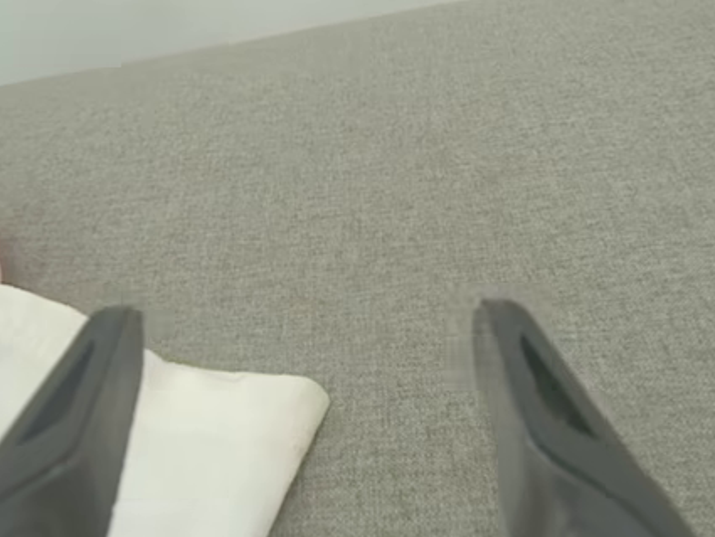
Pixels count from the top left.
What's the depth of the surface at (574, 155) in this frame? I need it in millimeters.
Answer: approx. 269 mm
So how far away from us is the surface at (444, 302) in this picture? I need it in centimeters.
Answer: approx. 22.5 cm
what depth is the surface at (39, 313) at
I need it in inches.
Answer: approx. 8.0 in
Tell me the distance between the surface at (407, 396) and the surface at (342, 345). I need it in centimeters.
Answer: approx. 2.5 cm
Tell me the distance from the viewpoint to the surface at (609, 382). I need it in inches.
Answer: approx. 7.7 in
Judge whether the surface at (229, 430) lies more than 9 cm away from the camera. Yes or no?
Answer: yes
